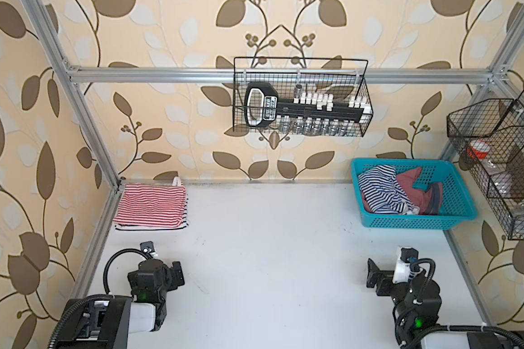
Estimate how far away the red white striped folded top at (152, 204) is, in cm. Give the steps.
Physical size: about 23.3 cm
Edge pixels: (117, 206), (187, 201)
Apparent size = sqrt((187 - 117)^2 + (206 - 201)^2) = 70 px
Focal length: about 330 px
Distance = focal length * physical size / apparent size = 330 * 23.3 / 70 = 109.8 cm
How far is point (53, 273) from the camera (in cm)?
91.6
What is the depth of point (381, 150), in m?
1.152
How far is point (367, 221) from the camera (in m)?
1.072
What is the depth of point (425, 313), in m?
0.694
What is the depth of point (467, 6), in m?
0.809
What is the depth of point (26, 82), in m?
0.799
